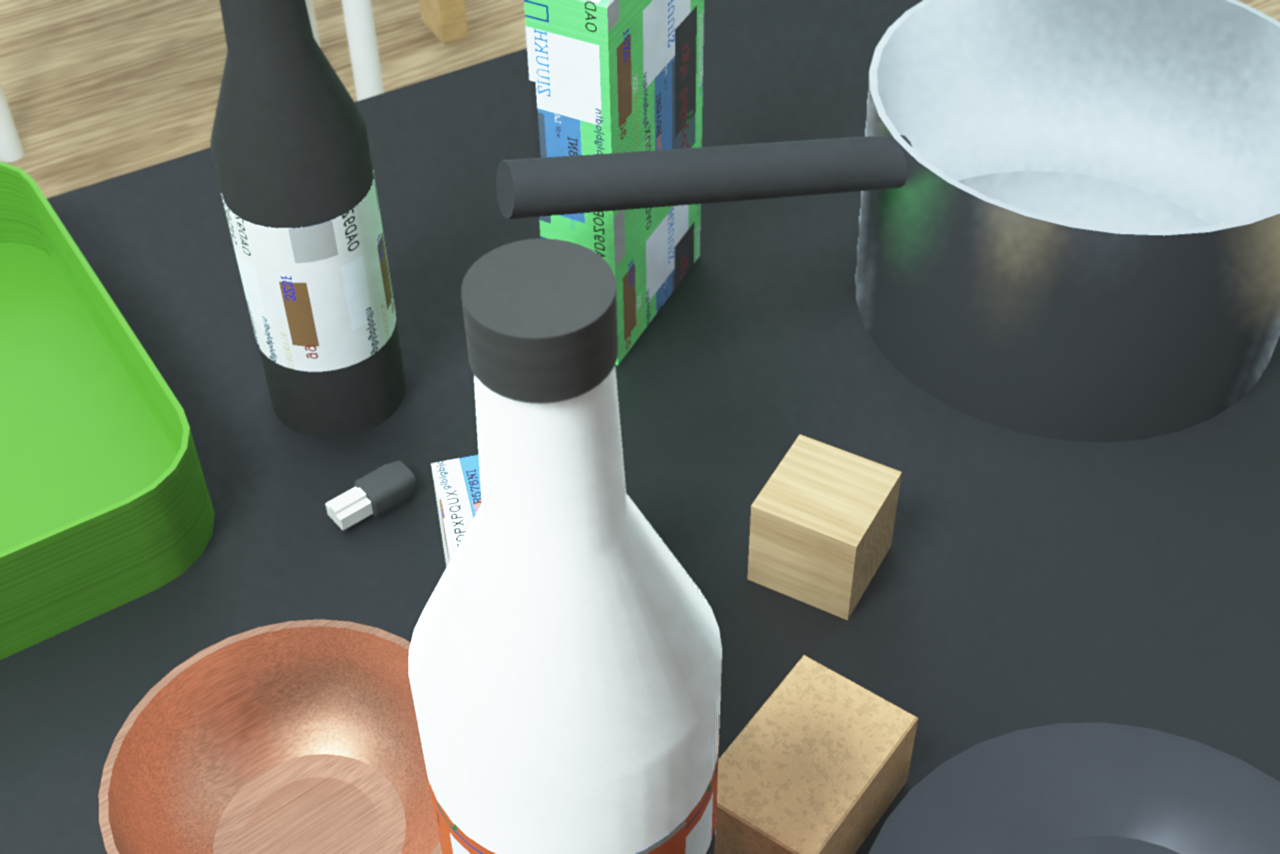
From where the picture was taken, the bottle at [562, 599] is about thirty-six centimetres away.
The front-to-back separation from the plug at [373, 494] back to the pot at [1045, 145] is fifteen centimetres.
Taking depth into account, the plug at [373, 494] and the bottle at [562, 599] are thirty-three centimetres apart.
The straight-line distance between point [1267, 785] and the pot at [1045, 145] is thirty-seven centimetres.
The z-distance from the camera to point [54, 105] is two hundred nine centimetres.
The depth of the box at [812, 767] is fifty-five centimetres.
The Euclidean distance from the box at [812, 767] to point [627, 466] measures nineteen centimetres.
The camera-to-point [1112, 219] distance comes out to eighty-one centimetres.
